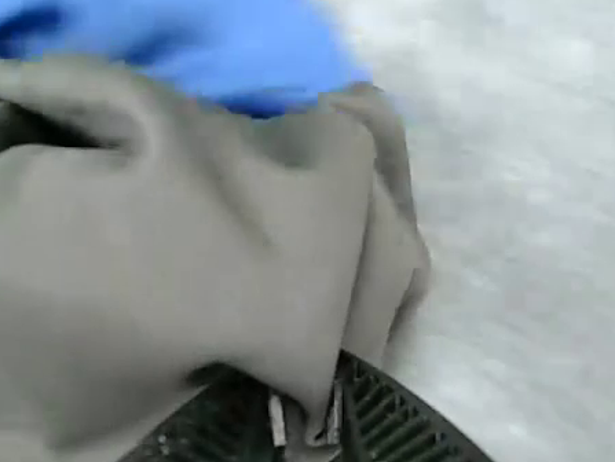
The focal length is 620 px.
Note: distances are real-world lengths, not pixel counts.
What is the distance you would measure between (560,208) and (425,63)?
7.0cm

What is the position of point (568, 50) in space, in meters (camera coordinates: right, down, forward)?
(0.093, -0.065, 0.224)

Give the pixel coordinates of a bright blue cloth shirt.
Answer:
[187,21]

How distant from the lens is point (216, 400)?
124mm

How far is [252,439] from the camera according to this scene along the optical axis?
0.378ft

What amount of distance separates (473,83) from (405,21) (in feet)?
0.109

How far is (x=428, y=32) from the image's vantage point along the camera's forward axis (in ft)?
0.746

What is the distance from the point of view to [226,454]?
0.109 m

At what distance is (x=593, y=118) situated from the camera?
22.1cm

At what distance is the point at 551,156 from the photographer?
0.722 feet

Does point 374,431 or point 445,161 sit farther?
point 445,161

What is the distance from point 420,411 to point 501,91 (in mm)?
145

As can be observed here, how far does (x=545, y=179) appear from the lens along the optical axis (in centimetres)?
21.9

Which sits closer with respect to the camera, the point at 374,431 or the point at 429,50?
the point at 374,431

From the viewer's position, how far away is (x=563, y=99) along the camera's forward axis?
222 mm

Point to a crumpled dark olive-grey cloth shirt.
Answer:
(119, 242)

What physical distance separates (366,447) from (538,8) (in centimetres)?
18.5

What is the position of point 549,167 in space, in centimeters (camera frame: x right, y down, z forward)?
(8.6, -2.3, 22.0)
